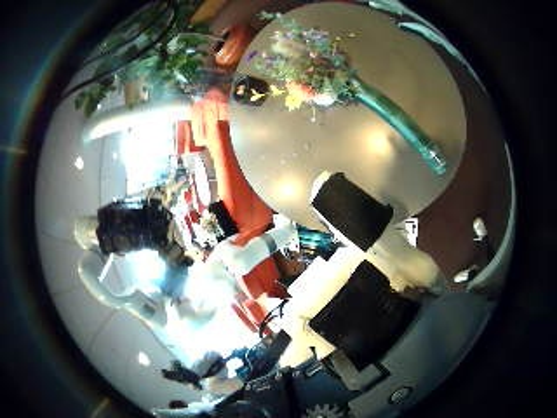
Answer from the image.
1. Is pixel 286,234 more remote from the camera than pixel 369,150? (Y/N)
Y
2. Could you estimate how far pixel 357,133 is from the camera? (Unit: inches)
10.1 in
3. Quick one: depth of pixel 272,188? (Unit: inches)
21.0 in
4. At what distance from the camera does pixel 373,129 appear? (Unit: inches)
9.0 in
5. Camera-to-pixel 225,98 range? (Unit: inches)
16.4 in
6. For this image, determine the depth of pixel 279,293. (Unit: inches)
81.9 in
7. Give an estimate of the distance between pixel 225,98 and pixel 369,150. (Unit: inches)
21.6 in
8. What is the distance between pixel 357,133 and pixel 286,234, measured point to point? (Unit: inches)
18.4 in
